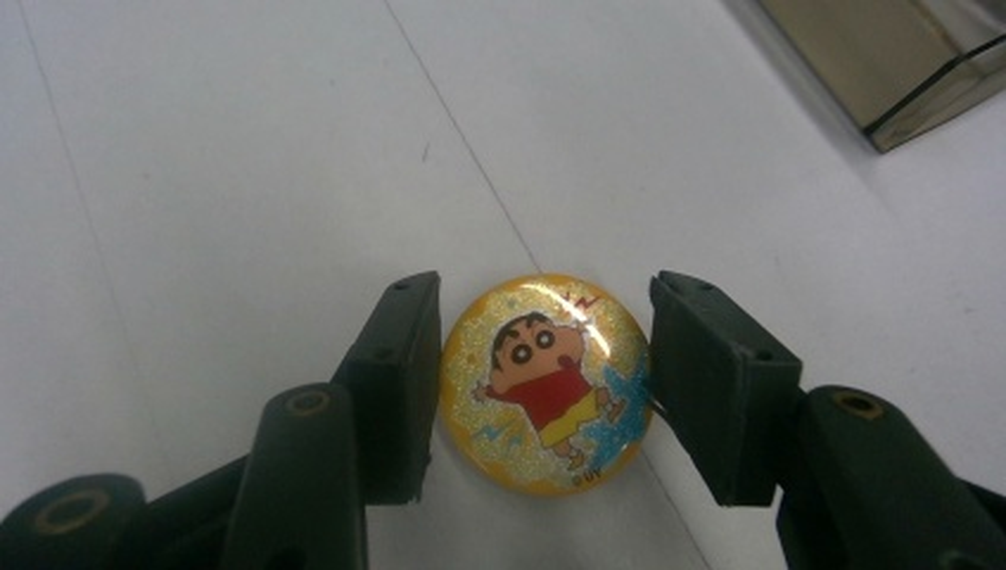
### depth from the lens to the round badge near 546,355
about 9.0 cm

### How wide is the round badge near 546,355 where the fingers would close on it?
about 3.5 cm

